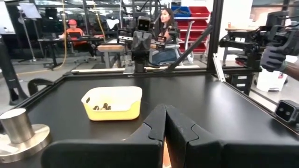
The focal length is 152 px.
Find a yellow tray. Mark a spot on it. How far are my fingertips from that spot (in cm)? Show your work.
Where the fingertips would meet: pixel (164, 112), depth: about 11.0 cm
Yellow tray: pixel (112, 103), depth: about 48.1 cm
Ahead = object depth - fingertip depth = 48.1 - 11.0 = 37.1 cm
Right of the fingertips: about -13.1 cm
Down from the fingertips: about 3.8 cm
Straight-line distance = sqrt(ahead^2 + right^2 + down^2) = sqrt(37.1^2 + (-13.1)^2 + 3.8^2) = 39.5 cm
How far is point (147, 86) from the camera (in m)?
0.647
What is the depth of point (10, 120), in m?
0.299
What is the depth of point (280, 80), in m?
2.286
